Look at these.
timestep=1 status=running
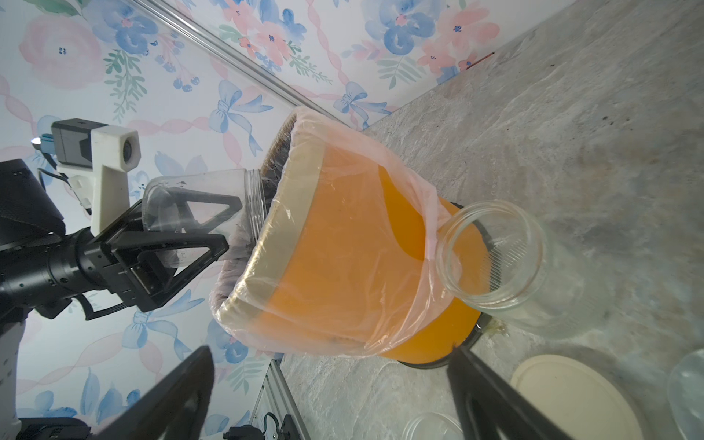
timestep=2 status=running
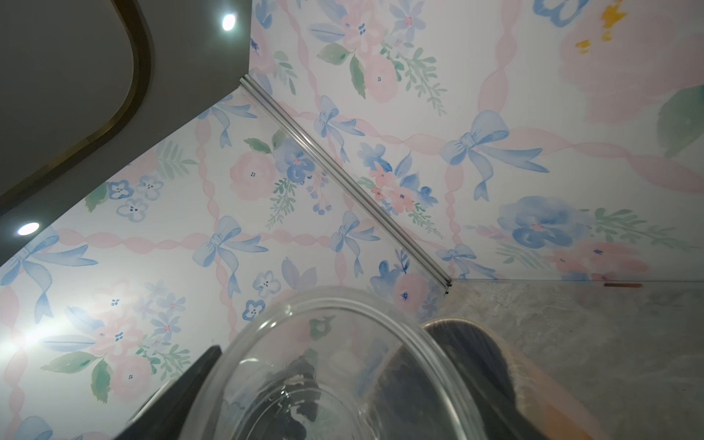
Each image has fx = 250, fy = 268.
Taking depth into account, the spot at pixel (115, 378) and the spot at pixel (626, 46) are 40 in apart.
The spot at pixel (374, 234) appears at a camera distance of 34 in.
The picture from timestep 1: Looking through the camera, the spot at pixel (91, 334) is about 22 in away.
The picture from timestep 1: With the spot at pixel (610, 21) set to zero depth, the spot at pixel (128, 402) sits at 13 in.
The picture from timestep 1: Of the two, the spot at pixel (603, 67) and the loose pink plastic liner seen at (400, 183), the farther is the spot at pixel (603, 67).
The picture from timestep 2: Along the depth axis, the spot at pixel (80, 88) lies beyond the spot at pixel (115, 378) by 37 in.
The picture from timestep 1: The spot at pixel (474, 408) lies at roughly 3 in from the camera.
